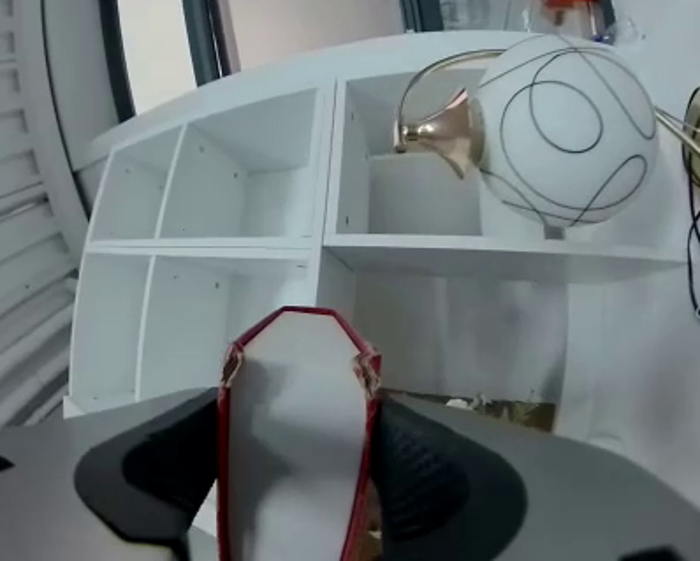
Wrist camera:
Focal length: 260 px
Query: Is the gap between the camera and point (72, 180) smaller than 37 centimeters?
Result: No
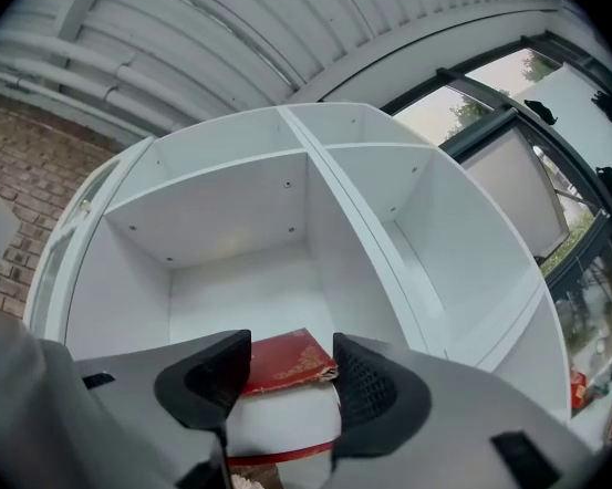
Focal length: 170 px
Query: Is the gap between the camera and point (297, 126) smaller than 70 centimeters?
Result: Yes
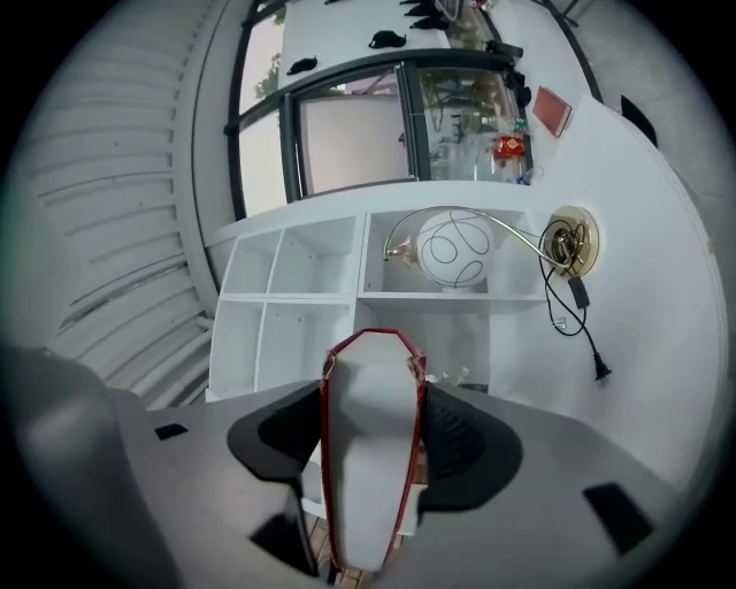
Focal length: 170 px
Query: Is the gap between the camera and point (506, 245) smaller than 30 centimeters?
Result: No
